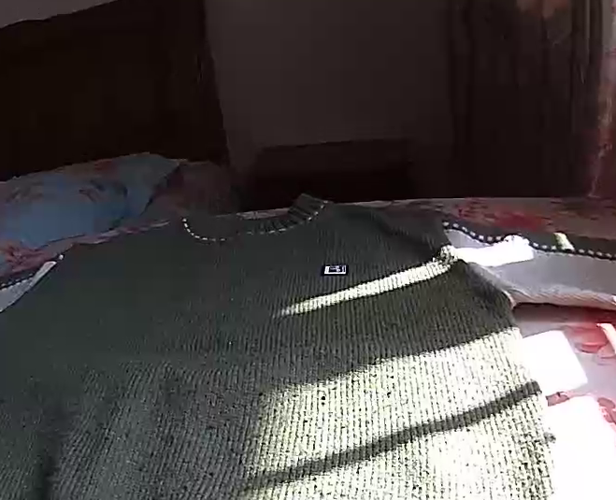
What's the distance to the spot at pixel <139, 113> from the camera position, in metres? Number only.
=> 1.80
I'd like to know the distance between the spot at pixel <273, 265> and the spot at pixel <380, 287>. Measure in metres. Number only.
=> 0.10
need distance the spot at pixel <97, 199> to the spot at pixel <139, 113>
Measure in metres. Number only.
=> 0.61
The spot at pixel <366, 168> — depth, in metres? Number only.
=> 1.59
